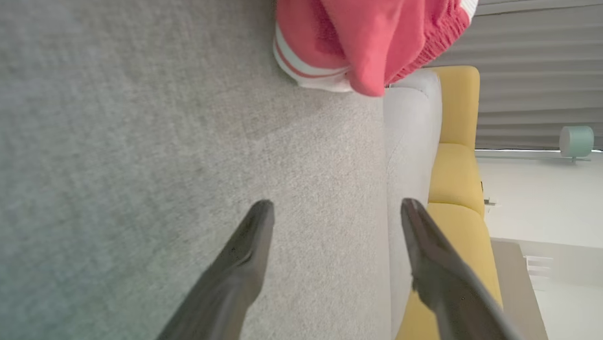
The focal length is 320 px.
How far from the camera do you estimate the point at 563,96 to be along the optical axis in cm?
291.0

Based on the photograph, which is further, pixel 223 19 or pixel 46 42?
pixel 223 19

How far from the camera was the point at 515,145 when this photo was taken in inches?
127.61

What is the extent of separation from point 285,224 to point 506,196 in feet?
8.765

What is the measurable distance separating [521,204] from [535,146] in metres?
1.444

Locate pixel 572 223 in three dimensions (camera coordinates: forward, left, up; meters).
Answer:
(1.834, -1.748, -0.343)

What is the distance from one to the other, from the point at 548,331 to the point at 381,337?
1694 millimetres

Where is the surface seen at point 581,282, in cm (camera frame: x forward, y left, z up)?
(165.0, -165.6, -66.6)

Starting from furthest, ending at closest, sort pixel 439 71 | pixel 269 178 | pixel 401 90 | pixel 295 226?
pixel 439 71, pixel 401 90, pixel 295 226, pixel 269 178

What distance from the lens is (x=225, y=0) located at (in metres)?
0.114

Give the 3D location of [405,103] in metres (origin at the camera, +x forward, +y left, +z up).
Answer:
(1.157, -0.385, 0.248)

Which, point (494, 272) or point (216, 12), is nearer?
point (216, 12)

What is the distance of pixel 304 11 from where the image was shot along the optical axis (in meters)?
0.104

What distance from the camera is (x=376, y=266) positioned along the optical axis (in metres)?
0.315

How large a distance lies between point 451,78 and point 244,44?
284.7 centimetres

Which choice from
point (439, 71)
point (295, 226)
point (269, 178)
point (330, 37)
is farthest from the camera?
point (439, 71)

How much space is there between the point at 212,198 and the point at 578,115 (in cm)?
402.4

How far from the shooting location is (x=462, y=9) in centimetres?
17.4

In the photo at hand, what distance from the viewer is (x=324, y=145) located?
185 mm

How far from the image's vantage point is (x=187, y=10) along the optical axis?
0.332 ft

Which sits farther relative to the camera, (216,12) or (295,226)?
(295,226)

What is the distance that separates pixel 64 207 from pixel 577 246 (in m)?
2.278

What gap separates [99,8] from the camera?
0.265 feet
